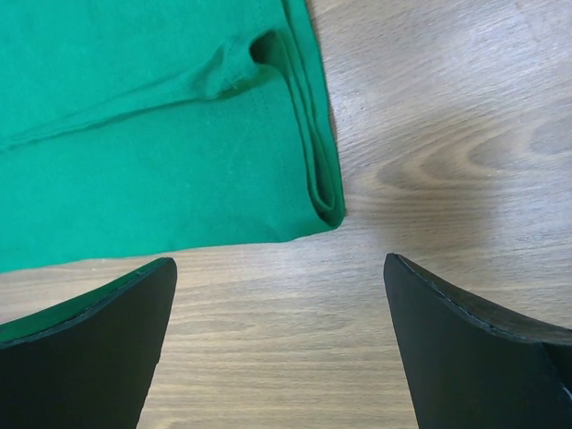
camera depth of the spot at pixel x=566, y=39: 13.8 centimeters
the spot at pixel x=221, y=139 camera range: 20.9 centimeters
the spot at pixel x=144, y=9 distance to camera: 20.8 centimeters
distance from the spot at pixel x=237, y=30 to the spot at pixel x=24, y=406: 18.0 centimeters
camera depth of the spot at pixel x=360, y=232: 19.2 centimeters
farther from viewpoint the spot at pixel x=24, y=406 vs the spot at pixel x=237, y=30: the spot at pixel x=237, y=30
